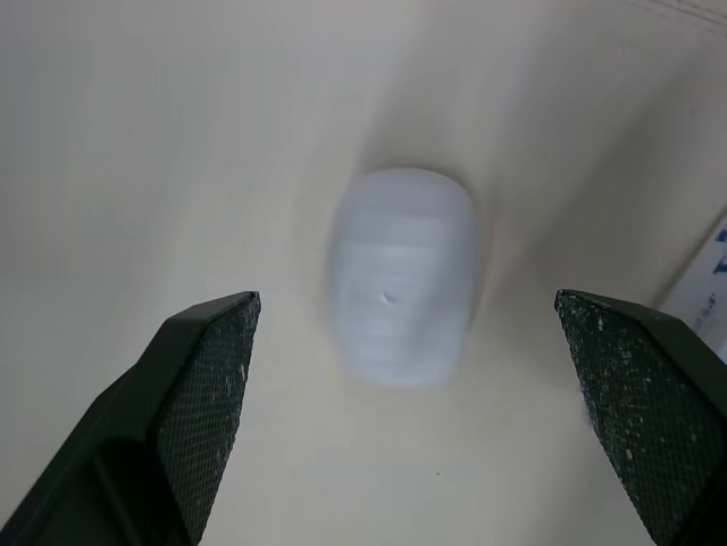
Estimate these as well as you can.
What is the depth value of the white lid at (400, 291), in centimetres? Roughly 12 centimetres
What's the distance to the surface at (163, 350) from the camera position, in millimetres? Roughly 66 millimetres
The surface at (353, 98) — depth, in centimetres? Roughly 13 centimetres
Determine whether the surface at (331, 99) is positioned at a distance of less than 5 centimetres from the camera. No
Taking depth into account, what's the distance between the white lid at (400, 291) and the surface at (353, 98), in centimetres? Roughly 6 centimetres
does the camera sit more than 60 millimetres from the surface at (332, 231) Yes
